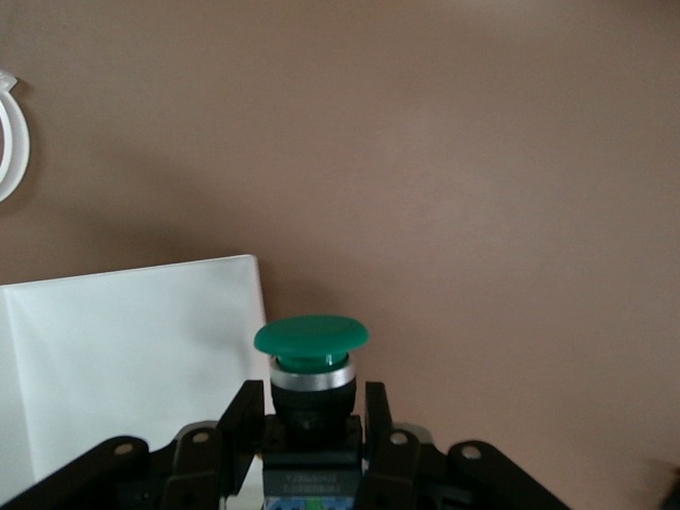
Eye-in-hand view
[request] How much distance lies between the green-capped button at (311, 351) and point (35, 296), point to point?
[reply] about 38.8 cm
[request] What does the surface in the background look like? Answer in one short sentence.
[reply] It is a plain, smooth brown surface.
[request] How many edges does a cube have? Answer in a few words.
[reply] Twelve edges
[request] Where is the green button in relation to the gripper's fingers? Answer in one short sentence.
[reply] The green button is between the two black gripper fingers.
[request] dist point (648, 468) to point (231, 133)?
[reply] about 58.4 cm
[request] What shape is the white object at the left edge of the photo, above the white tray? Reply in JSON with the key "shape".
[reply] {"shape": "ring"}
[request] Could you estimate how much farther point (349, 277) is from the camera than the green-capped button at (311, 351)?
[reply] about 31.7 cm
